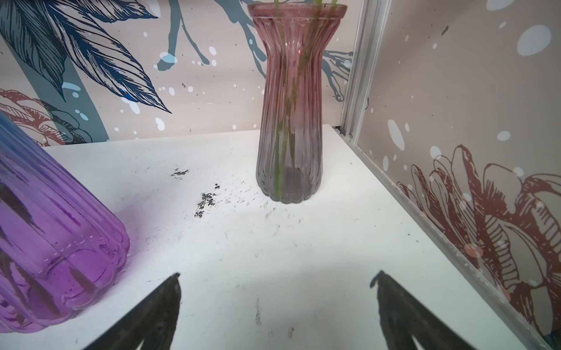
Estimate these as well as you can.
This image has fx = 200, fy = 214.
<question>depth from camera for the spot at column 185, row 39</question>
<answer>roughly 379 mm</answer>
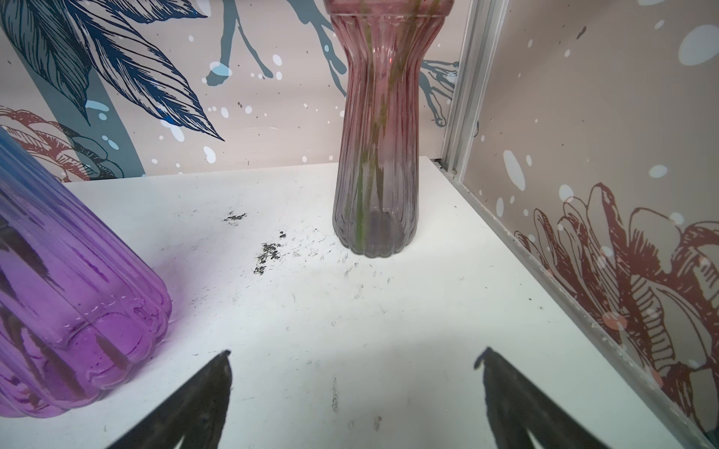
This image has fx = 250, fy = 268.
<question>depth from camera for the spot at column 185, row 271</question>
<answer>roughly 271 mm</answer>
